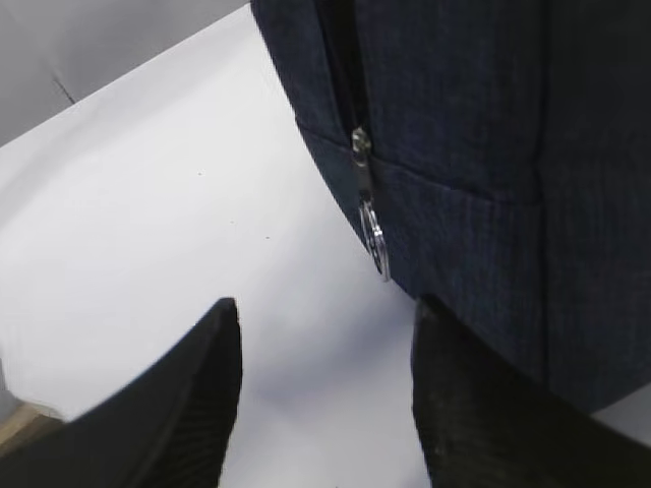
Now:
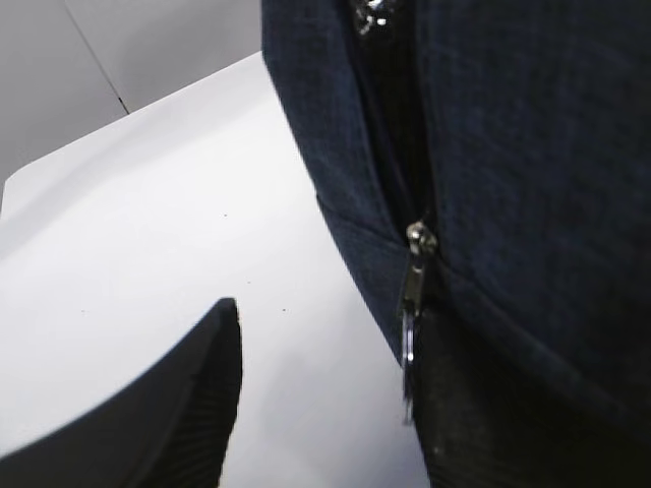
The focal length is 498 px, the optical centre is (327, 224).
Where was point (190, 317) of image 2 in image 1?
[185, 257]
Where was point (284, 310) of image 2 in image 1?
[267, 238]
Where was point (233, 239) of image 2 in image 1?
[210, 192]
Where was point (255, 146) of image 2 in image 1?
[215, 114]
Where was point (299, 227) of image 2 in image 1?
[268, 174]
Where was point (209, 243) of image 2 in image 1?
[189, 198]
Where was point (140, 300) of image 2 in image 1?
[136, 252]
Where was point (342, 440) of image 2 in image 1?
[330, 316]
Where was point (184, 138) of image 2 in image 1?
[143, 115]
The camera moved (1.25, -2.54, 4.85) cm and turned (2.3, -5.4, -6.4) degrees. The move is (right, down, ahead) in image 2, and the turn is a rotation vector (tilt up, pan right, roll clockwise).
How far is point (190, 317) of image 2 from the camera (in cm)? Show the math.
In image 1: (185, 257)
Lens distortion: small
With the camera's turn undone = (185, 257) rotated by (-2.3, 5.4, 6.4) degrees = (230, 263)
Parallax in y = 263 - 317 = -54 px
Pixels from centre = 263 - 224 = 39 px
Depth = (focal length × move down - pixels from centre × move ahead) / parallax = (498 × (-2.54) - 39 × 4.85) / (-54) = (-1264.92 - 189.15) / (-54) = -1454.07 / (-54) = 26.9 cm
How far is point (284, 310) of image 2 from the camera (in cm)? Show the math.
In image 1: (267, 238)
Lens distortion: small
With the camera's turn undone = (267, 238) rotated by (-2.3, 5.4, 6.4) degrees = (312, 254)
Parallax in y = 254 - 310 = -56 px
Pixels from centre = 254 - 224 = 30 px
Depth = (focal length × move down - pixels from centre × move ahead) / parallax = (498 × (-2.54) - 30 × 4.85) / (-56) = (-1264.92 - 145.5) / (-56) = -1410.42 / (-56) = 25.2 cm
